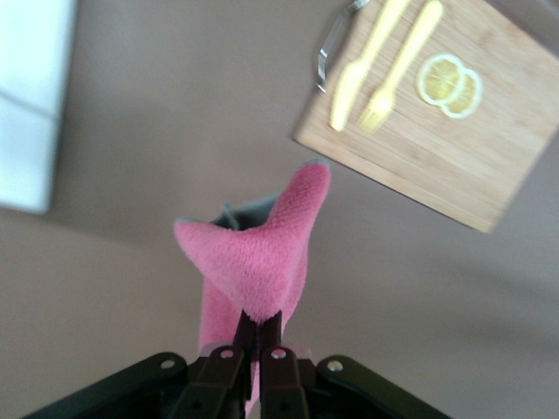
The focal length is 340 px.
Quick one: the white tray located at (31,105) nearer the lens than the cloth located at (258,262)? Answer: No.
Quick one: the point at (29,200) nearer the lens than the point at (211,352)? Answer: No.
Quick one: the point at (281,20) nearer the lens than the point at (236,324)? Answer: No.
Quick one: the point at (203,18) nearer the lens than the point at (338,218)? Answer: Yes.
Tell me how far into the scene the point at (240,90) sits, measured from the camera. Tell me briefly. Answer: The depth is 15.1 in.
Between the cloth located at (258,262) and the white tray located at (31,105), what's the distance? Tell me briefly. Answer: About 13.4 in.
